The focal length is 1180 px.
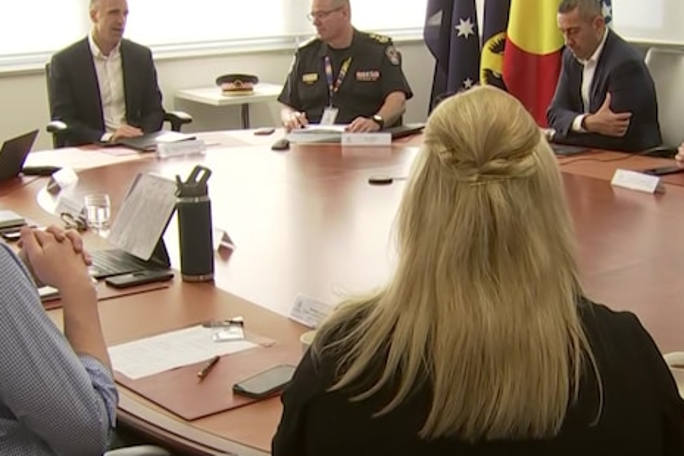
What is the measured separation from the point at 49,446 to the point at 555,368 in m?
0.89

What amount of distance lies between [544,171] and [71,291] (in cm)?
99

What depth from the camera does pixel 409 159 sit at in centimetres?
437

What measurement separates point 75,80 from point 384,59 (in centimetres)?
143

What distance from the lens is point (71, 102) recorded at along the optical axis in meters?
5.43

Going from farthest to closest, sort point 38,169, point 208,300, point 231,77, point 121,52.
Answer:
point 231,77
point 121,52
point 38,169
point 208,300

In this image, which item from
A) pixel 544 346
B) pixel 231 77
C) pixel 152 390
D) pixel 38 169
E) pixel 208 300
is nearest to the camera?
pixel 544 346

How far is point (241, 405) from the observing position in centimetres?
196

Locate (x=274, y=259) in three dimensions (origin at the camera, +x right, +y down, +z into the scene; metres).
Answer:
(-0.17, 0.08, 2.94)

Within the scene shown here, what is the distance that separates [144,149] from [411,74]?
11.3 feet

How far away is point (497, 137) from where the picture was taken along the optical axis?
142cm

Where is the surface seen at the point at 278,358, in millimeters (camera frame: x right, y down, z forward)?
(-118, 243, 2184)

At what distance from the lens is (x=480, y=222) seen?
140 cm

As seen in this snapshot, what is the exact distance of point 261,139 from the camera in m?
4.98

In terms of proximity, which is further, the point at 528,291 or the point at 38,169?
the point at 38,169

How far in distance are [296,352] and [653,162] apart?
7.41ft

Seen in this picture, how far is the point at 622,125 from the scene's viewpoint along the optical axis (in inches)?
178

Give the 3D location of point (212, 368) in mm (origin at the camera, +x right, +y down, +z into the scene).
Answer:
(-236, 256, 2140)

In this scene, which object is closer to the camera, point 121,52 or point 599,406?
point 599,406

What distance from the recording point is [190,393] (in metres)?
2.02

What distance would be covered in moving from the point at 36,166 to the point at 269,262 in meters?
1.67

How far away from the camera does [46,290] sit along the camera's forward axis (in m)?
2.65

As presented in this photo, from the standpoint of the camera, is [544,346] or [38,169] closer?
[544,346]
